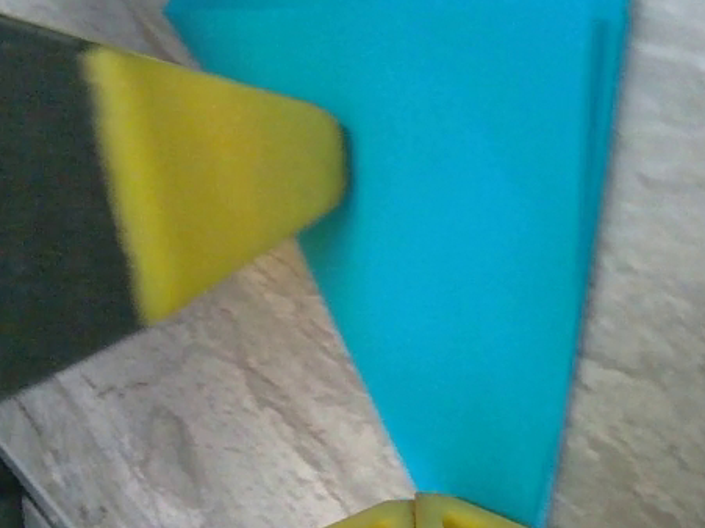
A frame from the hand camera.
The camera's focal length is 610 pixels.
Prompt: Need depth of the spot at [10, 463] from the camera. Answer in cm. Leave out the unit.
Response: 29.6

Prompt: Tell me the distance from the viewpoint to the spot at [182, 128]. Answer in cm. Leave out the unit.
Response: 8.2

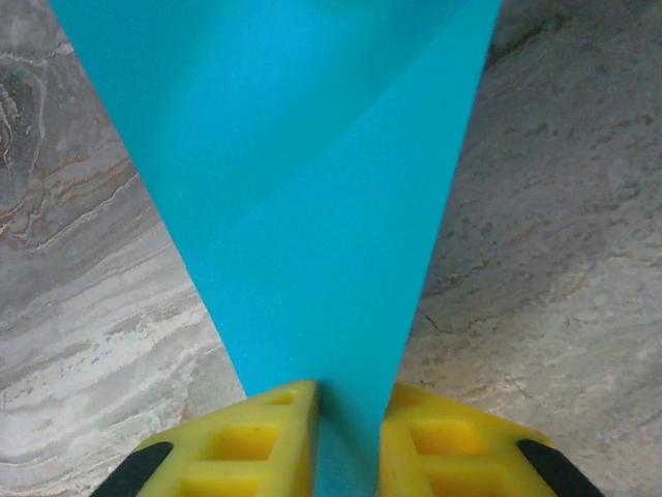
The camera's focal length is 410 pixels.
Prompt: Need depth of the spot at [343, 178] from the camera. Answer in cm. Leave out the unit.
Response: 9.4

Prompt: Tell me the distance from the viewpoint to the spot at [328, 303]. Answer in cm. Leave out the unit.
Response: 9.4

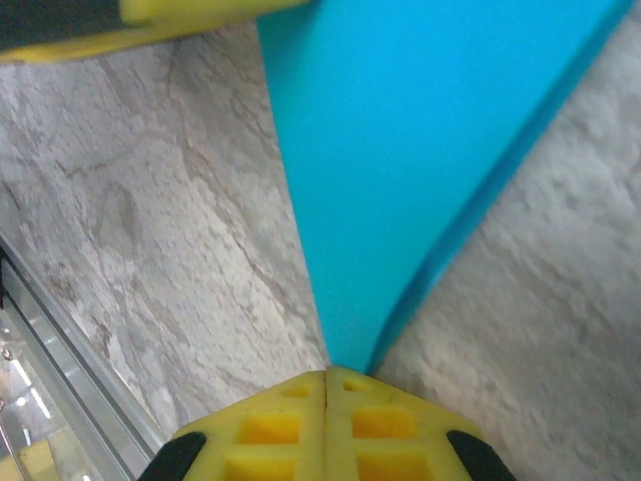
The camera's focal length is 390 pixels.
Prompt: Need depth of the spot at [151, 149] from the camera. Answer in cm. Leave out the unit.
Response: 12.6

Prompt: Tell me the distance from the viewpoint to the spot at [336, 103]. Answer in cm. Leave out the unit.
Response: 8.0

